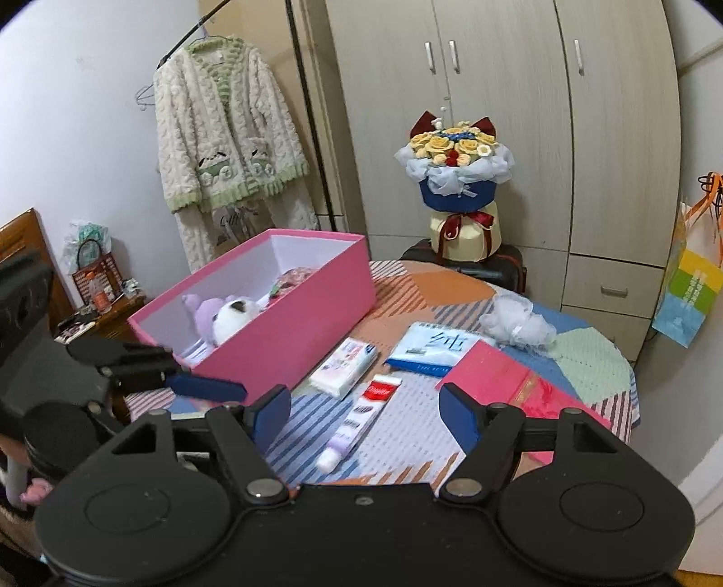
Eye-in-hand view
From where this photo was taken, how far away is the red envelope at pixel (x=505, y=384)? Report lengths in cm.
30.9 centimeters
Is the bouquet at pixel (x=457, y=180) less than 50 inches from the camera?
Yes
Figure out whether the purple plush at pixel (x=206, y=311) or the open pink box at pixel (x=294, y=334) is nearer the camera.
The open pink box
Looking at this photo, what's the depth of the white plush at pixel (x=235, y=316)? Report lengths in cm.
40.8 centimeters
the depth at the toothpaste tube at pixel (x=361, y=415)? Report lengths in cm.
33.2 centimeters
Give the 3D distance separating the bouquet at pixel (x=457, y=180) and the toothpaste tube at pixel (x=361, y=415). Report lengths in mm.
583 millimeters
